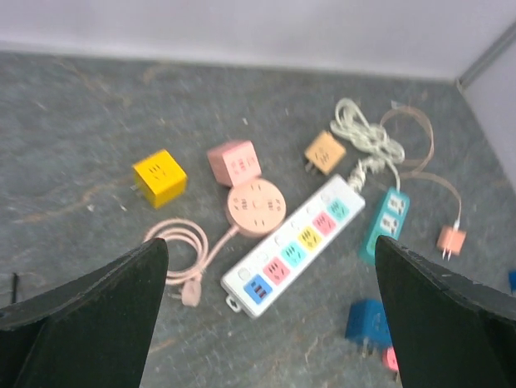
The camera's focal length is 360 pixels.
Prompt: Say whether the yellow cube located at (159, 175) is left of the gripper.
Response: Yes.

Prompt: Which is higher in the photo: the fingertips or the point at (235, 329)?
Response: The fingertips.

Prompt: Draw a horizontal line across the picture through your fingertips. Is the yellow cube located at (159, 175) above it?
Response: Yes.

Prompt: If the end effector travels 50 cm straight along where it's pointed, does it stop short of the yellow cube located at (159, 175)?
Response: No.

